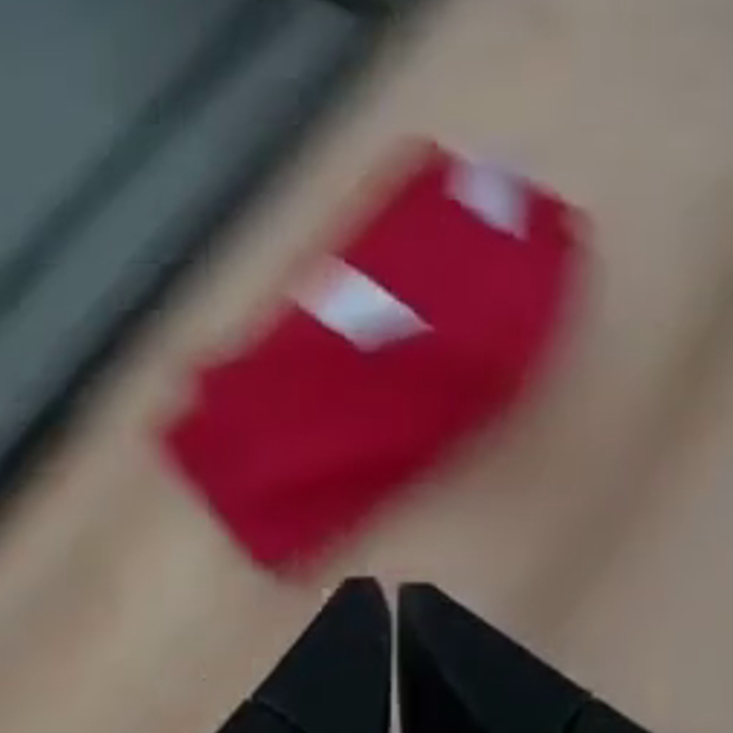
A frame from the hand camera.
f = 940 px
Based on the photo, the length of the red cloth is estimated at 235 millimeters.
